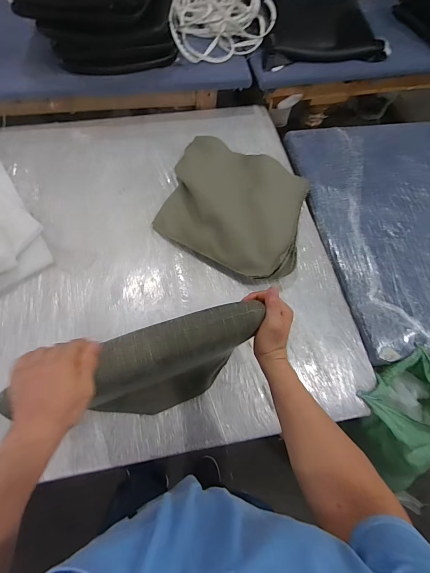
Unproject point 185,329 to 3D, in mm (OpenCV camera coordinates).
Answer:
(-45, 63, 463)

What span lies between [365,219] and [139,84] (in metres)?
0.966

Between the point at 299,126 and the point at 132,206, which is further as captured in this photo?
the point at 299,126

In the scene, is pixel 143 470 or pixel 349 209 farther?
pixel 349 209

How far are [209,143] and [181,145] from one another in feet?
0.504

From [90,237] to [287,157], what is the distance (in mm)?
778

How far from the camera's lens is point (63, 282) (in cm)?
88.5

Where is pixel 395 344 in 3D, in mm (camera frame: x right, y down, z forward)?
(493, 156, 884)

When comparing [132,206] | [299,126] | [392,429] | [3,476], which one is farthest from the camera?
[299,126]

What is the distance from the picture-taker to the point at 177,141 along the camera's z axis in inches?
45.37

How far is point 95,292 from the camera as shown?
88.2 centimetres

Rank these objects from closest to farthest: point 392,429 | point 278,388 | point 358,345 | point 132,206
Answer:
point 278,388 < point 392,429 < point 358,345 < point 132,206

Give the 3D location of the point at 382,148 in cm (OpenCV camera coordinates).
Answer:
(63.2, -52.5, 118.2)

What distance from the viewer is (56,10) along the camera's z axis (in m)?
0.919

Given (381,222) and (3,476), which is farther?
(381,222)

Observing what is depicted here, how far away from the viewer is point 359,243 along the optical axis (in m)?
0.999

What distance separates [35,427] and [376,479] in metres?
0.431

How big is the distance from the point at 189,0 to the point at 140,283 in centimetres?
128.1

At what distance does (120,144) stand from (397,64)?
3.579ft

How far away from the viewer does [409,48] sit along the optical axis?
3.911 feet

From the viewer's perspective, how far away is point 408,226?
105.4 centimetres

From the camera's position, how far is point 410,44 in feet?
3.932

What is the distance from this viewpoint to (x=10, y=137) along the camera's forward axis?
110.3cm
